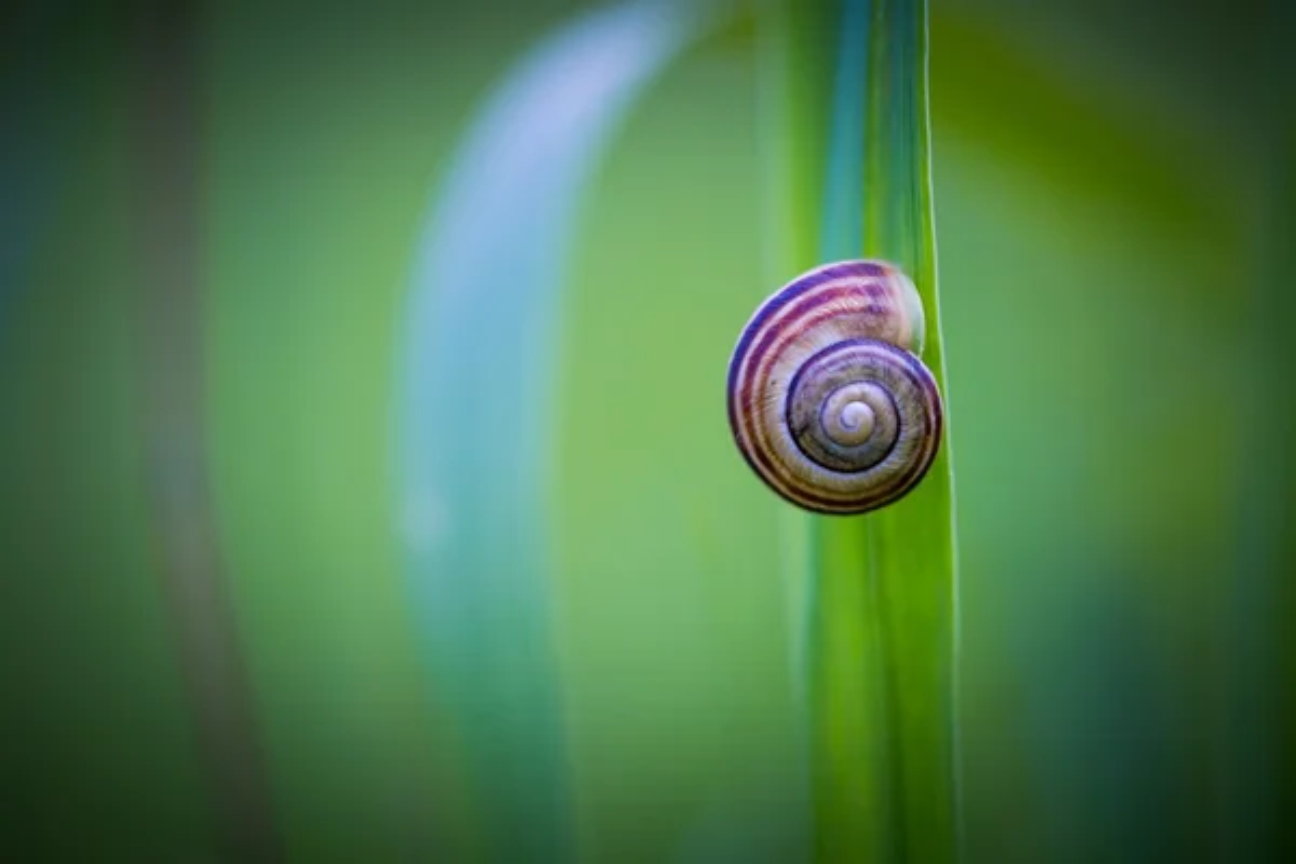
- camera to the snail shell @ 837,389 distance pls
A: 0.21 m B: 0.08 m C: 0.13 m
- B
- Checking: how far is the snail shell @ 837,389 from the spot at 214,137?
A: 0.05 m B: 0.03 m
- A
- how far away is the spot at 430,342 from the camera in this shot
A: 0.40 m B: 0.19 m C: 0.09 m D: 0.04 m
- C
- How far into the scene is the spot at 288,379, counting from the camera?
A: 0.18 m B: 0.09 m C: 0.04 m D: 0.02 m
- B
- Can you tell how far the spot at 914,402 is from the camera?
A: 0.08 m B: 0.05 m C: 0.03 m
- A
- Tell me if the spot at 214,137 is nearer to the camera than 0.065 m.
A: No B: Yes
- A
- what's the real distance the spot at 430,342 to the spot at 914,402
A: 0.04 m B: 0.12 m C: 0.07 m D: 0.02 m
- A
